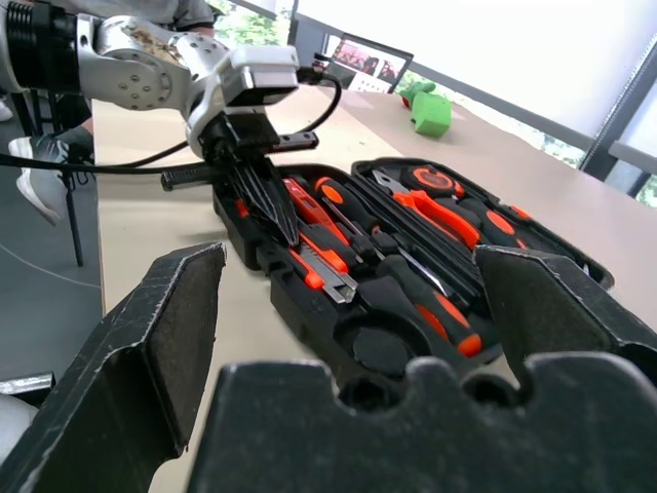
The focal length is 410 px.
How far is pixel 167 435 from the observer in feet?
0.218

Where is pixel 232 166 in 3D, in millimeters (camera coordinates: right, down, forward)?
(-68, -58, 307)

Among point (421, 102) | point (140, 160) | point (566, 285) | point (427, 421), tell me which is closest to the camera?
point (427, 421)

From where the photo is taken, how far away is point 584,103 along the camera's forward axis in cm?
79.0

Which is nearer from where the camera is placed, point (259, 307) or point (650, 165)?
point (259, 307)

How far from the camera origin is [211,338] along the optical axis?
0.298 feet

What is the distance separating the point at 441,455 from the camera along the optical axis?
40 mm

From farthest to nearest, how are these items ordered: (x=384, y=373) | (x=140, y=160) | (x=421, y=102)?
(x=421, y=102)
(x=140, y=160)
(x=384, y=373)

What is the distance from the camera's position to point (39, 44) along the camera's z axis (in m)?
0.269

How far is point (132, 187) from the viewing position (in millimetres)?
347

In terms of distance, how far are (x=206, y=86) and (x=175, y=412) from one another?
26.9cm

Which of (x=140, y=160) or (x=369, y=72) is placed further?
(x=369, y=72)

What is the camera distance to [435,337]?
0.791 ft

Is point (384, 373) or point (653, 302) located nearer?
point (384, 373)

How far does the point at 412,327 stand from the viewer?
247 mm

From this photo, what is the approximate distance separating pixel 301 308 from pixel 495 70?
886 mm

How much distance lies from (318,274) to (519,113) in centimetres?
80.2

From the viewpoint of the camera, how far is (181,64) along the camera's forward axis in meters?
0.303

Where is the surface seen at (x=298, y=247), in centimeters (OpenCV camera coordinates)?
(-1.7, 0.2, 29.0)

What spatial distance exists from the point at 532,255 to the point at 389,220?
0.913 feet

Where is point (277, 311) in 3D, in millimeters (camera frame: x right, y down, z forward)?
(-28, 43, 259)

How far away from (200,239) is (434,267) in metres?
0.179

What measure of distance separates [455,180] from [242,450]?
1.478 ft
